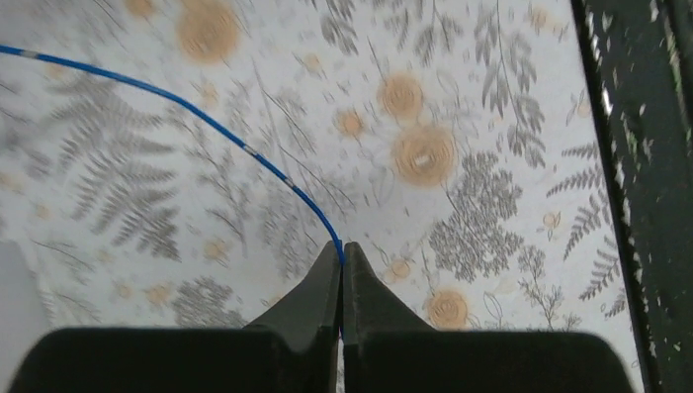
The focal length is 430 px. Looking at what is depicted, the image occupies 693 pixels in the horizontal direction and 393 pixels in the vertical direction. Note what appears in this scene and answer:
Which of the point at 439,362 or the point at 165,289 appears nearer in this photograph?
the point at 439,362

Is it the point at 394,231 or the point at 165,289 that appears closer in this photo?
the point at 394,231

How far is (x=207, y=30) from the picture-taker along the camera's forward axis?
0.968 feet

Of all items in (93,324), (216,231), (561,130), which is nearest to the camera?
(561,130)

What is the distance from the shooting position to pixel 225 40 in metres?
0.29

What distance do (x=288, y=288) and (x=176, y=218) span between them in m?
0.10

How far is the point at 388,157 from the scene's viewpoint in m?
0.29

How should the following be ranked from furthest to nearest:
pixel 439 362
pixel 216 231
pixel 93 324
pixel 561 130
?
1. pixel 93 324
2. pixel 216 231
3. pixel 561 130
4. pixel 439 362

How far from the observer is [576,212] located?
27.2cm

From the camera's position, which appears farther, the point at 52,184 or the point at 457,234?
the point at 52,184

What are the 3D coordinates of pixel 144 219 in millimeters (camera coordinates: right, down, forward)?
(-149, 17, 315)

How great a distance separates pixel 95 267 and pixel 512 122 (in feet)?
1.05

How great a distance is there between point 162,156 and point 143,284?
9.7 cm

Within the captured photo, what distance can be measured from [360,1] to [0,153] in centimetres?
29.6

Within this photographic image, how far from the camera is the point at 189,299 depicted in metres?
0.32

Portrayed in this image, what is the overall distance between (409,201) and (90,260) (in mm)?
245

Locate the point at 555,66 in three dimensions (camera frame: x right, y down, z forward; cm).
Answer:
(13.3, -8.2, 26.6)

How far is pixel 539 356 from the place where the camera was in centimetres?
3.2

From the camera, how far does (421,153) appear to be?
11.13 inches

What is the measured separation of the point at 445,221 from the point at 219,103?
6.93 inches

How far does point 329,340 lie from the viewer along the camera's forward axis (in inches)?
2.69

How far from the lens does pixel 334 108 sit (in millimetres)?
288

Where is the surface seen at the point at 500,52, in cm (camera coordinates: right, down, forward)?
(9.9, -9.2, 27.0)
